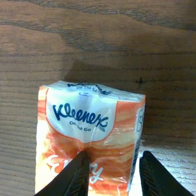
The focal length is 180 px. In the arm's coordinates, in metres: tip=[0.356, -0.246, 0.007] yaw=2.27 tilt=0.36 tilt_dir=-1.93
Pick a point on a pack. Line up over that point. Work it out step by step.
Pack: pixel (85, 116)
Where the gripper would land: (111, 160)
Gap right in the image: about -0.010 m
Gap up in the image: about 0.027 m
Image right, in the arm's axes = (cos(yaw), sin(yaw)) = (cos(2.27), sin(2.27)) = (-0.644, 0.765)
Image up, in the arm's axes = (-sin(yaw), cos(yaw)) = (-0.765, -0.644)
Move = gap right * image right + gap up * image up = -0.010 * (-0.644, 0.765) + 0.027 * (-0.765, -0.644) = (-0.014, -0.025) m
New position = tip + move = (0.356, -0.246) + (-0.014, -0.025) = (0.342, -0.271) m
Length of the move = sqrt((-0.014)^2 + (-0.025)^2) = 0.029 m
Lined up to begin with (within 0.02 m)? 0.029 >= 0.02, so no
